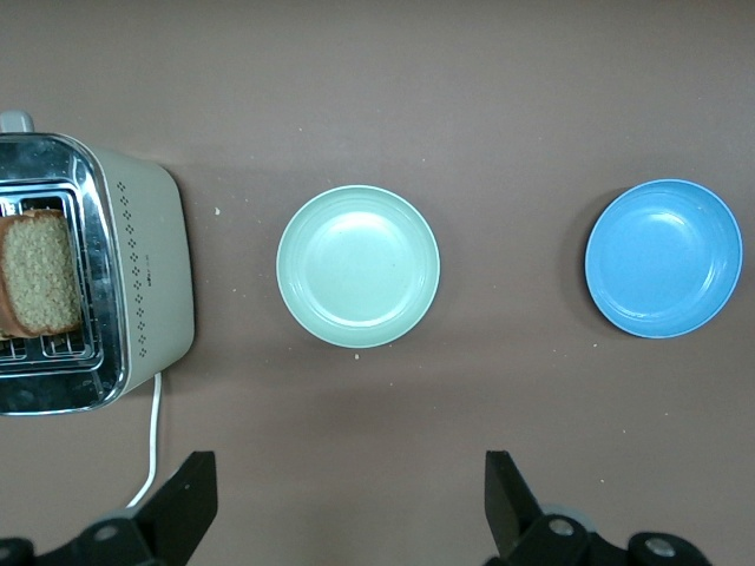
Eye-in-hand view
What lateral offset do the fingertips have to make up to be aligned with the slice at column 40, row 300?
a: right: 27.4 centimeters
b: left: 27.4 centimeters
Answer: b
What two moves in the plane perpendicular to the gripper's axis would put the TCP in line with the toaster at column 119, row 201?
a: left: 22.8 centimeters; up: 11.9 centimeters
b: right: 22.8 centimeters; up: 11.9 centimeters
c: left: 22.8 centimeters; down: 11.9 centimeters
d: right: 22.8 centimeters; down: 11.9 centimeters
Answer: a
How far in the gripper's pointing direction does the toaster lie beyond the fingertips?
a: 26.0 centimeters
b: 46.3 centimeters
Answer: a
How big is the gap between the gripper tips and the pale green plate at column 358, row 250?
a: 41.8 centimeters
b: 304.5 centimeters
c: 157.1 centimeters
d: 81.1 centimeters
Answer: a
